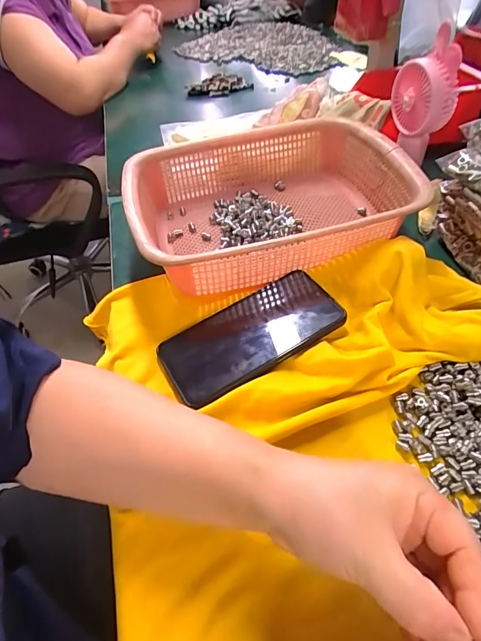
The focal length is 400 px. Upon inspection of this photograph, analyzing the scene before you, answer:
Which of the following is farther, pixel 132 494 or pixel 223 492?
pixel 132 494

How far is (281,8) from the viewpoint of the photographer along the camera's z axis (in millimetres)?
1184

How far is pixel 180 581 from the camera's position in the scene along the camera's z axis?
251mm

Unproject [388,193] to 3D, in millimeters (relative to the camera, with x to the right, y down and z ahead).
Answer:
(164, -141, 445)

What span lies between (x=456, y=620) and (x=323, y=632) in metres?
0.096

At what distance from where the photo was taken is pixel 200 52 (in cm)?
95.6

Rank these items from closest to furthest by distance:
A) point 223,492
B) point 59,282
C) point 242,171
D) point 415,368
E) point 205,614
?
point 223,492 < point 205,614 < point 415,368 < point 242,171 < point 59,282

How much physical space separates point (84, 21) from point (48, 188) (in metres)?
0.554

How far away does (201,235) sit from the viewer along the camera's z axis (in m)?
0.460

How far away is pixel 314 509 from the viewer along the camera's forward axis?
196 millimetres

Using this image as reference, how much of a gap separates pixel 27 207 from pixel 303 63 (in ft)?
2.438

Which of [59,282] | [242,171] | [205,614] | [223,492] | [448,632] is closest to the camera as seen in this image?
[448,632]

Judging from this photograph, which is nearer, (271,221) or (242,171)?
(271,221)

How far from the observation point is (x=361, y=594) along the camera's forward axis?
238 mm

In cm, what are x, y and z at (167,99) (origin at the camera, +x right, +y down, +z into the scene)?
(-15.9, -48.2, 87.8)

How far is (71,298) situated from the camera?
4.871ft

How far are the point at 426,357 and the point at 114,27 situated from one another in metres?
1.208

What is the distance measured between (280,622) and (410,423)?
0.536ft

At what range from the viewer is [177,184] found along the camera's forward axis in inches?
20.15

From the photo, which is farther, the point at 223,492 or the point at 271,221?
the point at 271,221

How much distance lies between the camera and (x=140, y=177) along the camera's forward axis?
471 mm

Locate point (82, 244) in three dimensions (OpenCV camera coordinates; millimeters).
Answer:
(-425, -203, 1080)

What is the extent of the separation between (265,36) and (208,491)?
1164 millimetres
